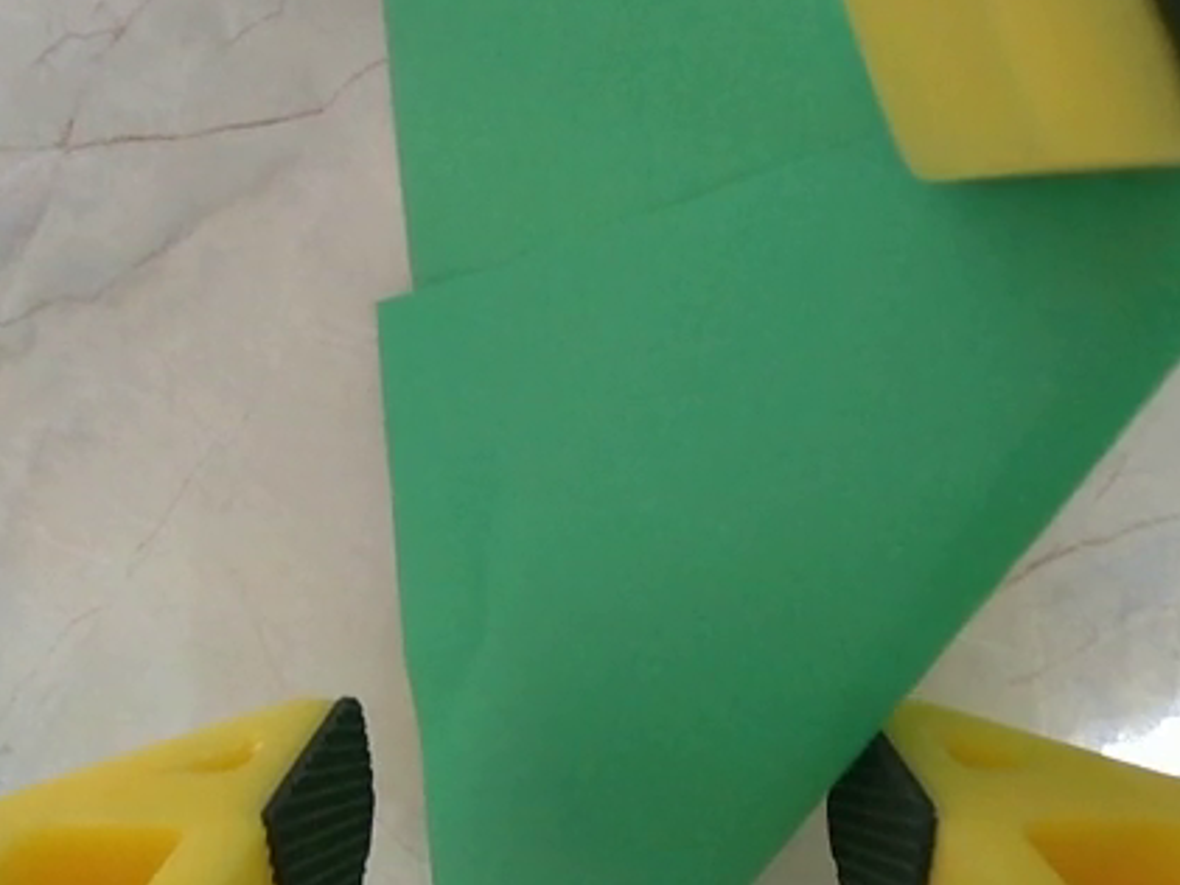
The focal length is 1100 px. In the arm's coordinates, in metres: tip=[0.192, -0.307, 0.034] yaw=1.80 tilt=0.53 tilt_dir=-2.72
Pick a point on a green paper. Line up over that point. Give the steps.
Green paper: pixel (660, 452)
Spot straight below the gripper: (606, 725)
Error right in the image ≈ 0.005 m
Error up in the image ≈ 0.026 m
Image right, in the arm's axes = (cos(yaw), sin(yaw)) = (cos(1.80), sin(1.80)) = (-0.227, 0.974)
Image up, in the arm's axes = (-sin(yaw), cos(yaw)) = (-0.974, -0.227)
Move = error right · image right + error up · image up = 0.005 · (-0.227, 0.974) + 0.026 · (-0.974, -0.227) = (-0.026, -0.001) m
New position = tip + move = (0.192, -0.307) + (-0.026, -0.001) = (0.166, -0.308) m
Distance to move = √((-0.026)² + (-0.001)²) = 0.026 m
Lined up before the move (within 0.02 m)? 0.026 ≥ 0.02, so no
